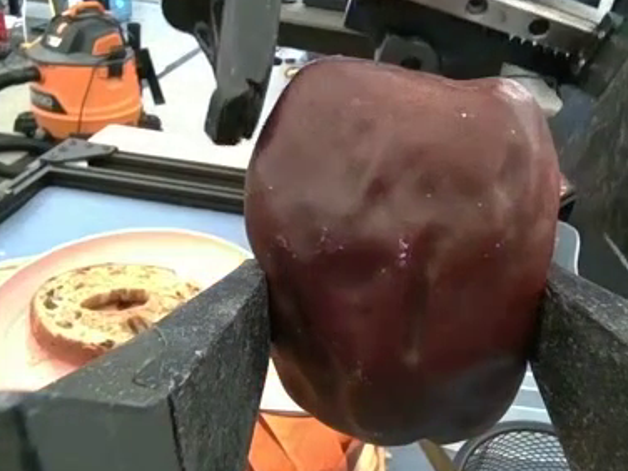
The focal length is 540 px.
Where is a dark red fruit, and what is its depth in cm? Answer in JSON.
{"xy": [403, 181], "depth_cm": 8.7}
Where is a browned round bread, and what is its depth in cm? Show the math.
Position in the image: (102, 301)
Opposite edges: (36, 336), (170, 269)
Span in pixels = √((170 − 36)² + (336 − 269)²) = 150 px
Physical span ≈ 9.8 cm
Depth = focal length × physical span ÷ span in pixels = 540 × 9.8 ÷ 150 = 35.3 cm
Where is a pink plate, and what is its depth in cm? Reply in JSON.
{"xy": [9, 361], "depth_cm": 33.6}
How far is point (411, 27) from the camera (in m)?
0.18
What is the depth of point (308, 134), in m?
0.09
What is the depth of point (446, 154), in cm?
8.8
